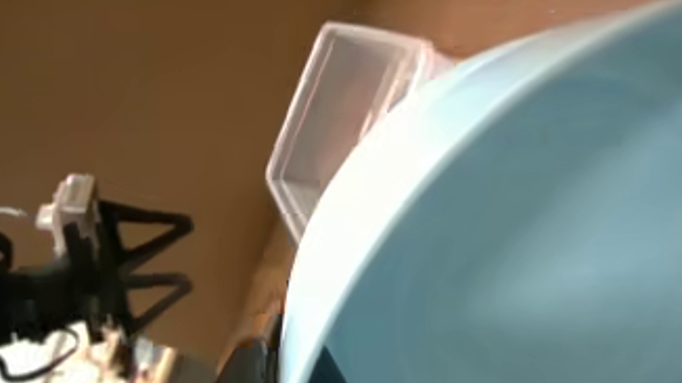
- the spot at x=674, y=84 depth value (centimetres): 14
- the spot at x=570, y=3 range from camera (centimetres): 49
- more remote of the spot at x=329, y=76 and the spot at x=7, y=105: spot at x=7, y=105
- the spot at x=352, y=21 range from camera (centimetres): 101
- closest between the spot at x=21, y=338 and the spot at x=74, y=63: spot at x=21, y=338
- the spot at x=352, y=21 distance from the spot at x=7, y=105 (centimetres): 52
